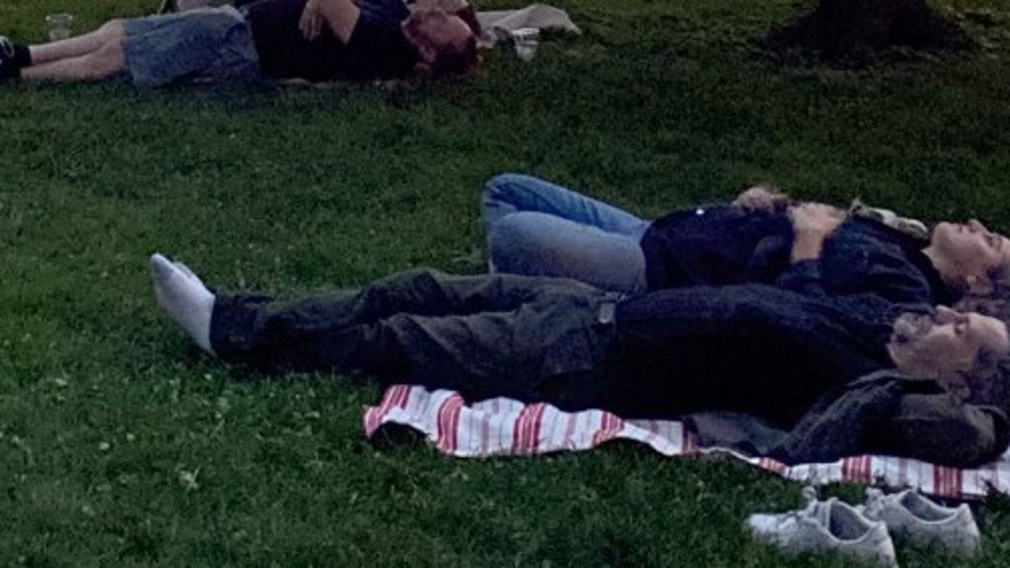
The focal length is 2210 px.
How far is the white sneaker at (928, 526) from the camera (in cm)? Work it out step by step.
Edges: (862, 504), (981, 536)
Real span across the line of sight ≈ 30.5 cm
Apparent span = √((981 - 862)² + (536 - 504)²) = 123 px
Distance = focal length × real span / apparent span = 2210 × 30.5 / 123 = 548.0 cm
